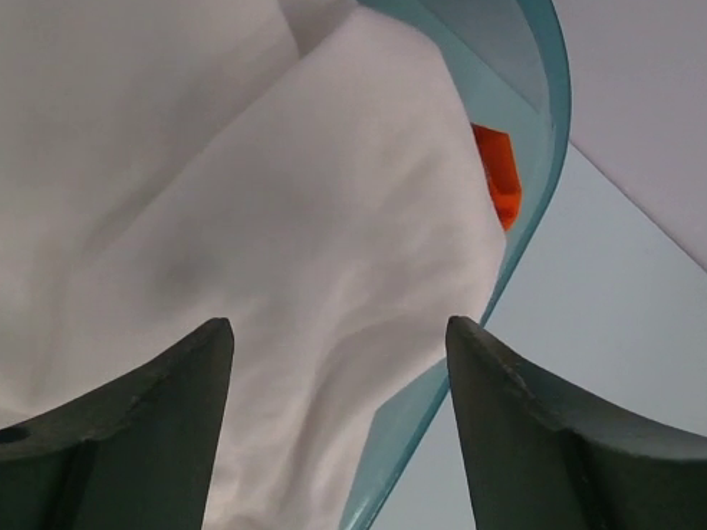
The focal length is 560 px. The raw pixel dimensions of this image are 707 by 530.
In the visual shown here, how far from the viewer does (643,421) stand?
8.1 centimetres

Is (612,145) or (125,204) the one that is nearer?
(125,204)

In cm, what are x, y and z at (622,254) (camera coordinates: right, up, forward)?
(17.6, 0.7, 36.9)

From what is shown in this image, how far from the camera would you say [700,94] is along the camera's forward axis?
0.26m

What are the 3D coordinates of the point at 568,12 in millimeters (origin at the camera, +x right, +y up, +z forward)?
(99, 117, 259)

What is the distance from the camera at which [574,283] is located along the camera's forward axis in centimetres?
35.1

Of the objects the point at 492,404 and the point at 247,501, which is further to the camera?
the point at 247,501

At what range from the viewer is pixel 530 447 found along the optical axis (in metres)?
0.09

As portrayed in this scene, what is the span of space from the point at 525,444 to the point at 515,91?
0.27 m

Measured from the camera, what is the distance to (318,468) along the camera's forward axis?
0.19 meters

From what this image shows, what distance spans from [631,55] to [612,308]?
169 mm

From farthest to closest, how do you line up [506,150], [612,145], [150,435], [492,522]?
1. [612,145]
2. [506,150]
3. [492,522]
4. [150,435]

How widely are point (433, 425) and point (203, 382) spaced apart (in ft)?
0.71

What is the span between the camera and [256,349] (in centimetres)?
18.5

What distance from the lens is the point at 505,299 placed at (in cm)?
32.8

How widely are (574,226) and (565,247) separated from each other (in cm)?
1.5

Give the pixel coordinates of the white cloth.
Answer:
(223,203)

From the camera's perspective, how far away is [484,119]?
310mm
